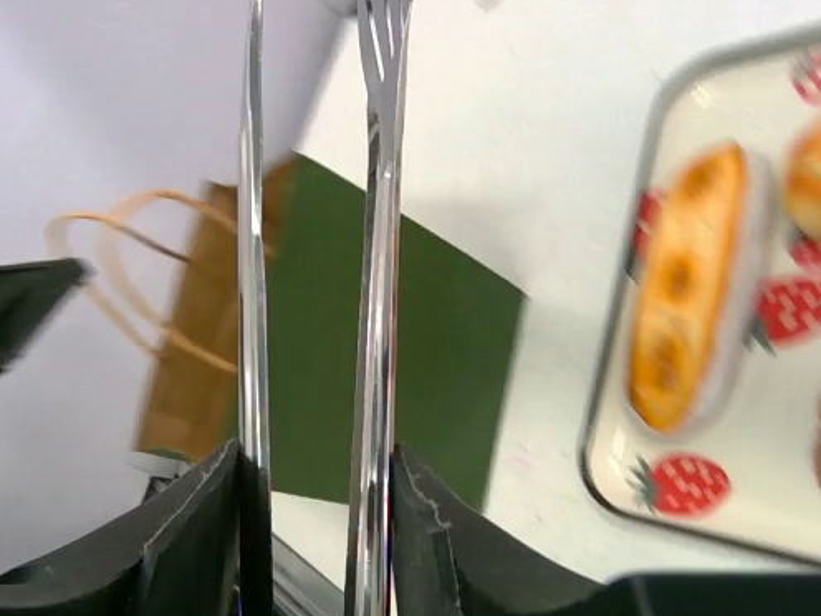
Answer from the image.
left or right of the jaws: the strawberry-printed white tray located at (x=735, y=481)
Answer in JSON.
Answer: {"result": "right"}
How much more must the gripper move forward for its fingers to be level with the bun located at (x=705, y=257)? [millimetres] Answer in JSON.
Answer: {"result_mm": 253}
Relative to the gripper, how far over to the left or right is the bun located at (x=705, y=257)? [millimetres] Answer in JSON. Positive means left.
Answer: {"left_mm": -243}
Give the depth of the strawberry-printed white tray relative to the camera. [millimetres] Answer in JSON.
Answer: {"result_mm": 421}
